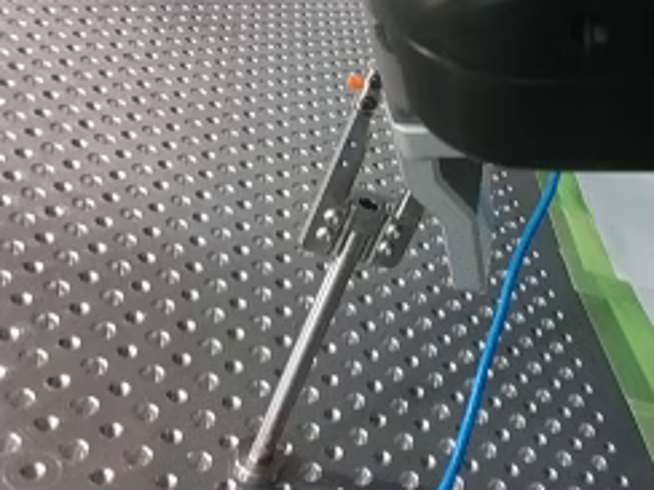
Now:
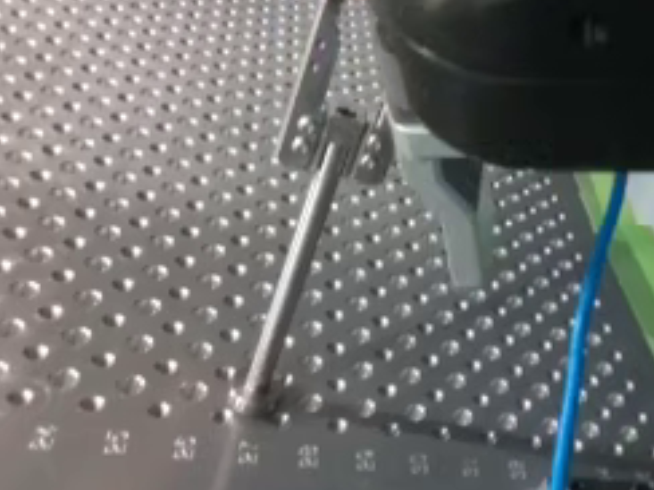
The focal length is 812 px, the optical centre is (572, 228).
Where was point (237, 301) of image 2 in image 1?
[237, 366]
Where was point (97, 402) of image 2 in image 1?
[107, 475]
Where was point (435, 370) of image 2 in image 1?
[427, 435]
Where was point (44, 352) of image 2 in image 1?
[54, 422]
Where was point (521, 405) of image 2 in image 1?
[509, 470]
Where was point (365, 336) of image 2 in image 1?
[360, 401]
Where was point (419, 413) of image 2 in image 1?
[413, 481]
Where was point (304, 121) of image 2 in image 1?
[329, 214]
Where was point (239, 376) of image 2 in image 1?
[243, 445]
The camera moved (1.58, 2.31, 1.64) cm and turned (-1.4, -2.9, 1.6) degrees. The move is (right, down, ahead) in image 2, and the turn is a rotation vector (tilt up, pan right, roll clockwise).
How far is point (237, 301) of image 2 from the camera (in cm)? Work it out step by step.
Match in image 1: (237, 366)
Lens distortion: small
Corrected for the turn = (237, 366) rotated by (1.4, 2.9, -1.6) degrees = (289, 352)
Shift in x = 289 − 237 = 52 px
Pixels from centre = 289 − 572 = -283 px
Depth = (focal length × move right − pixels from centre × move ahead) / shift = (812 × 1.58 − (-283) × 1.64) / 52 = (1282.96 − (-464.12)) / 52 = 1747.08 / 52 = 33.6 cm
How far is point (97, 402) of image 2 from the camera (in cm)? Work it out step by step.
Match in image 1: (107, 475)
Lens distortion: small
Corrected for the turn = (107, 475) rotated by (1.4, 2.9, -1.6) degrees = (170, 459)
Shift in x = 170 − 97 = 73 px
Pixels from centre = 170 − 572 = -402 px
Depth = (focal length × move right − pixels from centre × move ahead) / shift = (812 × 1.58 − (-402) × 1.64) / 73 = (1282.96 − (-659.28)) / 73 = 1942.24 / 73 = 26.6 cm
